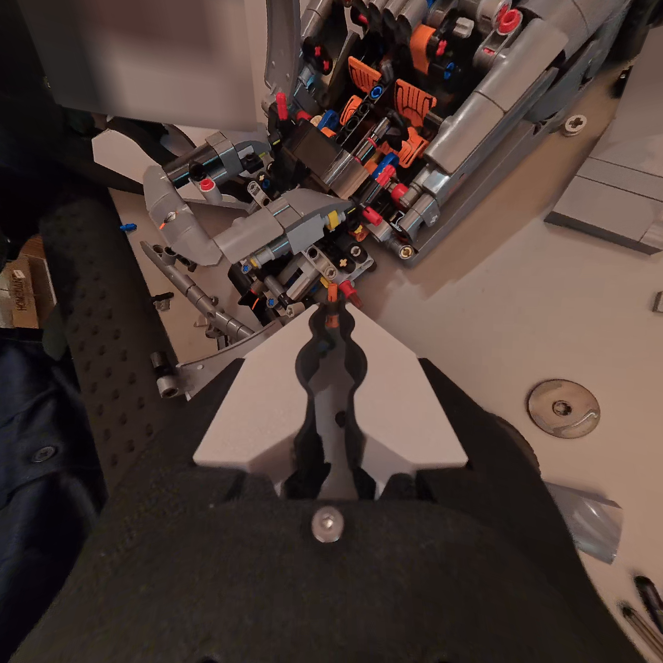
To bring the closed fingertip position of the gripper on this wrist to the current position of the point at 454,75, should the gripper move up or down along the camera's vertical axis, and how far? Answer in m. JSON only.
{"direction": "up", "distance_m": 0.084}

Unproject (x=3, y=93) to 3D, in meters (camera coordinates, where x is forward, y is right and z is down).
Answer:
(0.135, -0.160, -0.116)

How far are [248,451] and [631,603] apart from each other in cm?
15.5

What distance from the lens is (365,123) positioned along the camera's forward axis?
5.11 inches

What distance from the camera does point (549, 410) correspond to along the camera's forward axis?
0.388ft

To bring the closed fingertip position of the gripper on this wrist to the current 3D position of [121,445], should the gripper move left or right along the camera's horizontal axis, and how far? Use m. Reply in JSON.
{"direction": "left", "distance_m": 0.159}

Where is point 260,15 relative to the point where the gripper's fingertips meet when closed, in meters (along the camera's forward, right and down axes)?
(0.066, -0.057, -0.233)

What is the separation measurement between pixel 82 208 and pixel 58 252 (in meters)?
0.050

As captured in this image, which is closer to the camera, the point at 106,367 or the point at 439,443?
the point at 439,443

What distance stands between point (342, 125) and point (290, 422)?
0.153m

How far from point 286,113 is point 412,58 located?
0.201ft

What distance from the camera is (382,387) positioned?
0.272 ft

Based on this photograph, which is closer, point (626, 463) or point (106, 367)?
point (626, 463)

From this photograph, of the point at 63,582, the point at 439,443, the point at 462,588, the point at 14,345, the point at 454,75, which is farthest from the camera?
the point at 14,345

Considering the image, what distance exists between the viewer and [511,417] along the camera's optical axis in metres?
0.125

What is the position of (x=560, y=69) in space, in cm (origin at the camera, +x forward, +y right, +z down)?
(9.7, 8.0, -9.2)

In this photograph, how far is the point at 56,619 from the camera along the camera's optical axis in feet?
0.137

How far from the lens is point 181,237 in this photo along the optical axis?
0.107 m

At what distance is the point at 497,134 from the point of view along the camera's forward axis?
103 mm

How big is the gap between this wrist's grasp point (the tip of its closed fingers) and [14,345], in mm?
339

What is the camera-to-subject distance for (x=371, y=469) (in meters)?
0.075

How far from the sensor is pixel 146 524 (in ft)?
0.172

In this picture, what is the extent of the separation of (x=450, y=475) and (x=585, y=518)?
9.4cm

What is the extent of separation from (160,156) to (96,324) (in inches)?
6.25

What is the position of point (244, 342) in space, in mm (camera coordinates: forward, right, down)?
(148, -46, 6)

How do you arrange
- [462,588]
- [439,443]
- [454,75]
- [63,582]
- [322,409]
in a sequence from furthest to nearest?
1. [63,582]
2. [322,409]
3. [454,75]
4. [439,443]
5. [462,588]

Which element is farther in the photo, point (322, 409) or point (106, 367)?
point (106, 367)
